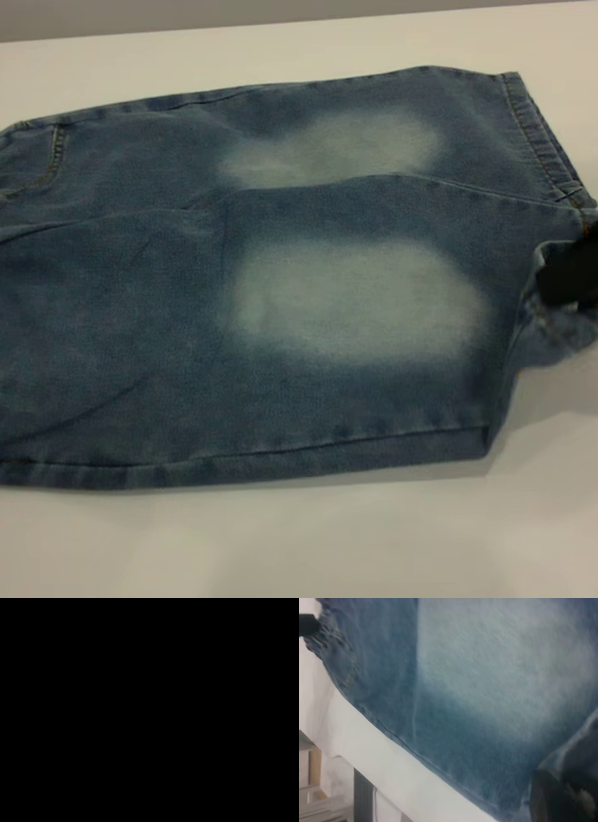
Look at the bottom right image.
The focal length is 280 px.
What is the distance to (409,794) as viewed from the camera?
12.79 inches

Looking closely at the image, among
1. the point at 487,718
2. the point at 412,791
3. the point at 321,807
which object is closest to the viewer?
the point at 487,718

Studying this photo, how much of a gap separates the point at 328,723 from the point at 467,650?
34.4cm

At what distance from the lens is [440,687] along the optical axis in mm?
258

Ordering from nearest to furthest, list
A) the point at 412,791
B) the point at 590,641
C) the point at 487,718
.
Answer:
the point at 590,641 → the point at 487,718 → the point at 412,791

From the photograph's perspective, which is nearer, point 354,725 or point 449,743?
point 449,743

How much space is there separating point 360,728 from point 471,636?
24.0cm

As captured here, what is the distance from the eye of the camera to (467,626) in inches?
8.97

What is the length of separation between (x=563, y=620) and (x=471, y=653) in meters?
0.076

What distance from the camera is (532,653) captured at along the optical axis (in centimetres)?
19.0

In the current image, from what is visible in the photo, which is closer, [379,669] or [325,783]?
[379,669]

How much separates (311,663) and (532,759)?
47.2 centimetres

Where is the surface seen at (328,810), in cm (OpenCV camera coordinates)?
(-52.6, 44.0, 128.5)

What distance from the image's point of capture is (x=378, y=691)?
1.121 ft

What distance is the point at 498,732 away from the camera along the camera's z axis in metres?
0.216

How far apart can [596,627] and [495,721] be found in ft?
0.301

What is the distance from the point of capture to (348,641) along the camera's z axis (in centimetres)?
38.6

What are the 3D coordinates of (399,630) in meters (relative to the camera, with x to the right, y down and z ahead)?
(-0.049, -0.086, 0.299)

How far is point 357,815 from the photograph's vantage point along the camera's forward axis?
4.076 ft

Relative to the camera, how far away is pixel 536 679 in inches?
7.52

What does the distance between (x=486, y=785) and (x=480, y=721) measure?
5.2 cm

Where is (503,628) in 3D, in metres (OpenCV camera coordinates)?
(0.040, -0.060, 0.204)
